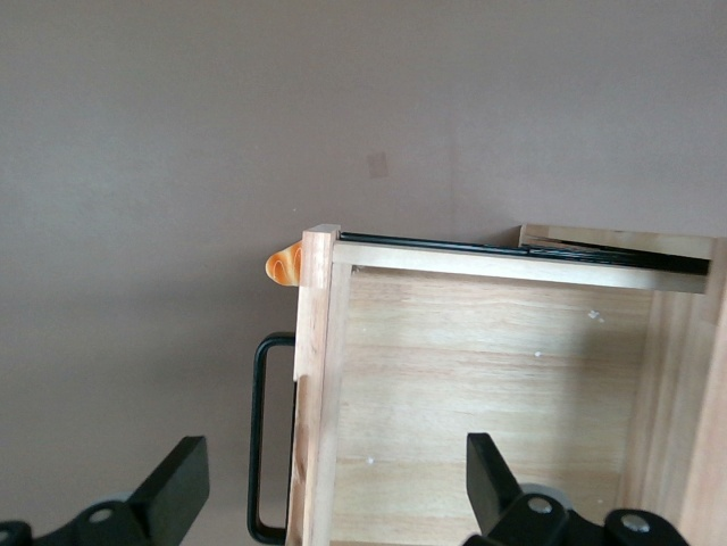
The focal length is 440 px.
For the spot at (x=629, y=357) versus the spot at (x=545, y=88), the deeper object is the spot at (x=545, y=88).
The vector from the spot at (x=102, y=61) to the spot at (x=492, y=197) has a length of 50.6 centimeters.
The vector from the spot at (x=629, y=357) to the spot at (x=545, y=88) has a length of 35.1 centimeters.
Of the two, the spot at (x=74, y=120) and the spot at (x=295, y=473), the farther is the spot at (x=74, y=120).
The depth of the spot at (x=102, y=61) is 52.7 centimeters.
